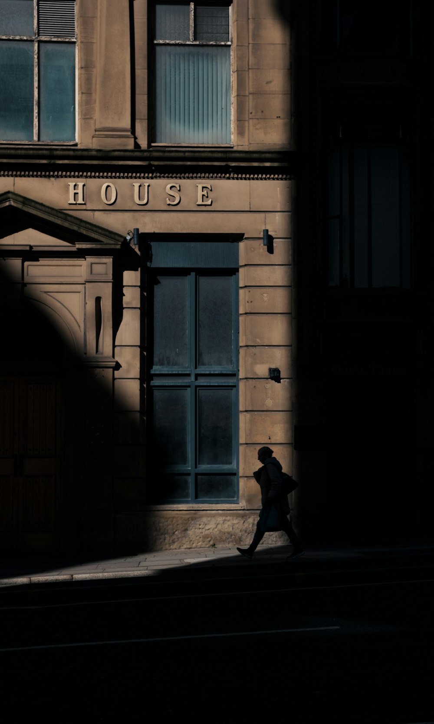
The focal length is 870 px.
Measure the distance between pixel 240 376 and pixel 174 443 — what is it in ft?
5.79

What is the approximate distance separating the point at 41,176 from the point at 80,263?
1778 mm

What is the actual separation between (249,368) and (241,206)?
3.05 meters

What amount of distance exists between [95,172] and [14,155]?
148 cm

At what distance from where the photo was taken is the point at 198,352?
16453 millimetres

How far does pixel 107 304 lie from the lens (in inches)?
619

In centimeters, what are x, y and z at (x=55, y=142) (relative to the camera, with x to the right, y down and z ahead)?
(-303, -410, 1622)

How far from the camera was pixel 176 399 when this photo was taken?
16.4m

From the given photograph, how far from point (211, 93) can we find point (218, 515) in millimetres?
8060

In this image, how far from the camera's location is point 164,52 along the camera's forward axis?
1666cm

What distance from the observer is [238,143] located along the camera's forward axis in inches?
647

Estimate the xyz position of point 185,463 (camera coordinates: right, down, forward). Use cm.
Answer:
(-58, 190, 1631)

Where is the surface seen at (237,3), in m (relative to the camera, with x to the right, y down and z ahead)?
(0.38, -6.84, 16.50)

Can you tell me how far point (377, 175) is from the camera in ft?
55.3

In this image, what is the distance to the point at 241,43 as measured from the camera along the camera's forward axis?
1648cm

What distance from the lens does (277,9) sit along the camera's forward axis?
16.6 meters

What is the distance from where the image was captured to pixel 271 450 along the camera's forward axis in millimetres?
14484

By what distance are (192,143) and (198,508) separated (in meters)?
6.92
